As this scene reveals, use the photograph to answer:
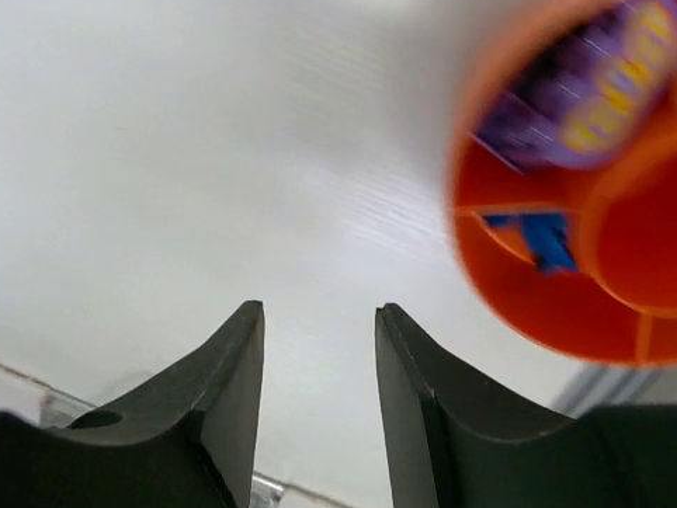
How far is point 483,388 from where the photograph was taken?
88 millimetres

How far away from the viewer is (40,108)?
31.3 centimetres

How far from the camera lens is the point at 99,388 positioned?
1.385ft

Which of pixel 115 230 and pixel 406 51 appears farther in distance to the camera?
pixel 115 230

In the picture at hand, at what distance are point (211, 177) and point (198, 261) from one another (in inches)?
2.37

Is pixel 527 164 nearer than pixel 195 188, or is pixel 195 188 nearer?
pixel 527 164

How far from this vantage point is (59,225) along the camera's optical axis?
0.352 m

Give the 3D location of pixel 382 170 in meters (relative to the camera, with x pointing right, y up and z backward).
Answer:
(0.024, 0.046, -0.300)

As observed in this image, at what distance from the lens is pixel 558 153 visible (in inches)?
6.87

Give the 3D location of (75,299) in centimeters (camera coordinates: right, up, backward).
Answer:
(-18.4, -3.2, -38.1)

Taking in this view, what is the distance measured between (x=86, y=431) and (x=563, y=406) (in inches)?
13.86

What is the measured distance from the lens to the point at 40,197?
344mm

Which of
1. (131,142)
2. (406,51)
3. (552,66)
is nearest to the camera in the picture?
(552,66)

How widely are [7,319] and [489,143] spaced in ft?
1.206

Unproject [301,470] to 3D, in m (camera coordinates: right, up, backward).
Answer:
(-0.029, -0.167, -0.431)

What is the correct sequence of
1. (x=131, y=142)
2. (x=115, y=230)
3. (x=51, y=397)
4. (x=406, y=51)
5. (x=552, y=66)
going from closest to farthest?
(x=552, y=66)
(x=406, y=51)
(x=131, y=142)
(x=115, y=230)
(x=51, y=397)

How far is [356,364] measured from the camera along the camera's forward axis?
0.370 metres

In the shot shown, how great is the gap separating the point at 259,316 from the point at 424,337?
42 millimetres

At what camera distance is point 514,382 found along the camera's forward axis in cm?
35.8

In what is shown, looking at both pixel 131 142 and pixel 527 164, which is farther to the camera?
pixel 131 142

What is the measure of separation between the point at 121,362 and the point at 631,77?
14.51 inches

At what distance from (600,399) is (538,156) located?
0.242 metres

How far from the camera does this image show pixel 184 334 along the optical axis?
1.251ft
